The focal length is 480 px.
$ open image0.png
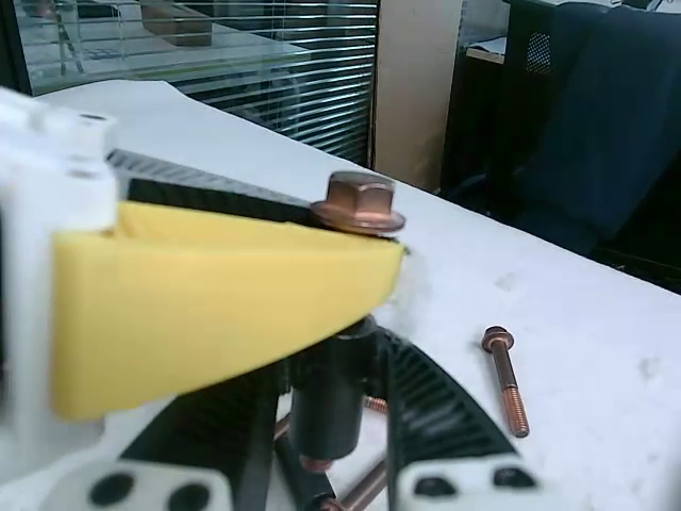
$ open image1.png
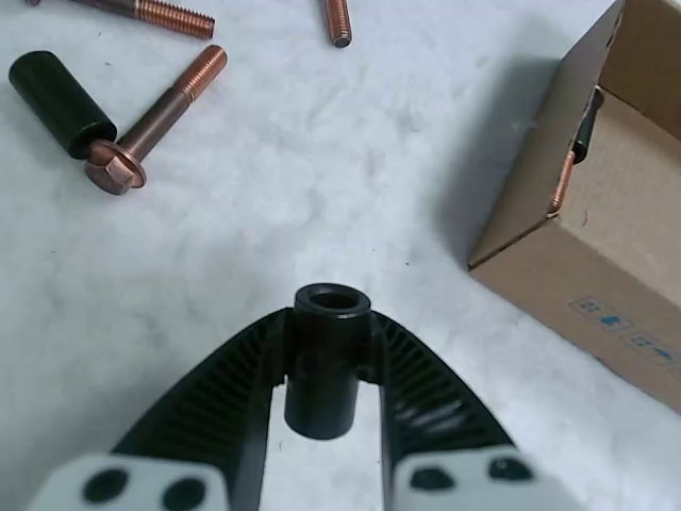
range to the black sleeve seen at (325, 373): 12 cm.
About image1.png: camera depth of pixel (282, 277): 17 cm.
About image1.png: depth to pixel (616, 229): 22 cm.
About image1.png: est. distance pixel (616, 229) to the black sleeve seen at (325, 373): 17 cm.
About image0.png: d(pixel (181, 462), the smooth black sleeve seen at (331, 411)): 4 cm.
